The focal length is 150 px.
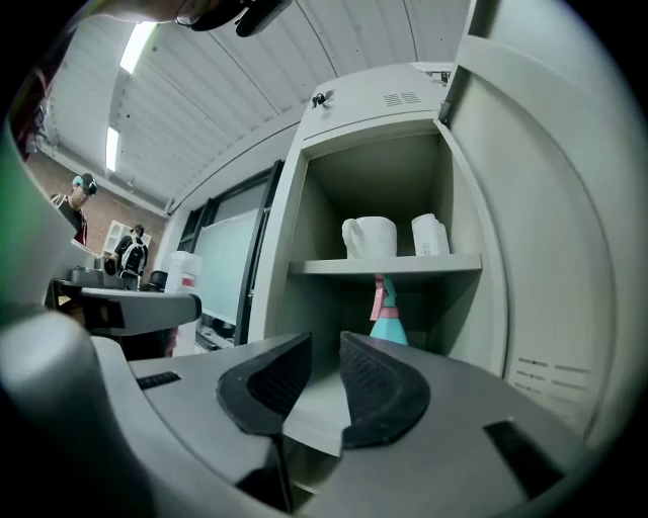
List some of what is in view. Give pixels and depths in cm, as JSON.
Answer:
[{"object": "white jug", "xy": [369, 237], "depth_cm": 24.3}, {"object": "white container", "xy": [429, 235], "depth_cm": 21.1}]

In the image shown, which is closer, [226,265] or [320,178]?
[320,178]

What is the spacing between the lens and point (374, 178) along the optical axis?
1.036 ft

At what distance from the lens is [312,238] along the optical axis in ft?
1.08

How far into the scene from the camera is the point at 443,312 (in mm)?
278

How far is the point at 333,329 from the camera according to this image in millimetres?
429

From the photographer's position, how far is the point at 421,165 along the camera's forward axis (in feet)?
0.87

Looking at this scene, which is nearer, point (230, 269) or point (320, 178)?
point (320, 178)

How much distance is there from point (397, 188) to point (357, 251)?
0.23m

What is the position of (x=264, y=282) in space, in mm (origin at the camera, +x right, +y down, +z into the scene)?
(-81, 33, 192)

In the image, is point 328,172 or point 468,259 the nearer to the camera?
point 468,259

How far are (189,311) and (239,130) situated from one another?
2320 mm

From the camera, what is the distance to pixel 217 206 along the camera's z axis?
2387 millimetres

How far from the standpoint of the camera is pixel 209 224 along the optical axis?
7.500 feet

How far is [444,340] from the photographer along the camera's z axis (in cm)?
25.2

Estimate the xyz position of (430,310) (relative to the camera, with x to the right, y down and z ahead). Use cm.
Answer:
(32.0, 16.0, 40.2)

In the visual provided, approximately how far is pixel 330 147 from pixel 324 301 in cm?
34.8

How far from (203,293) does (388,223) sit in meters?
2.32
